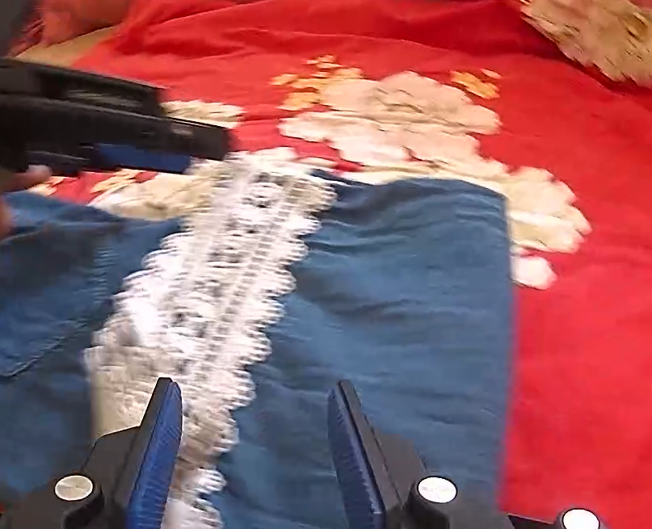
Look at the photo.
**Question:** delta depth the spot at (171, 299) vs the spot at (508, 502)?
**Answer:** 5.3 cm

**Question:** Can you tell how far the spot at (44, 411) is from the camera?
**Answer:** 18.0 cm

**Question:** In this image, which is closer: the spot at (493, 279) or the spot at (519, 265)?
**Answer:** The spot at (493, 279)

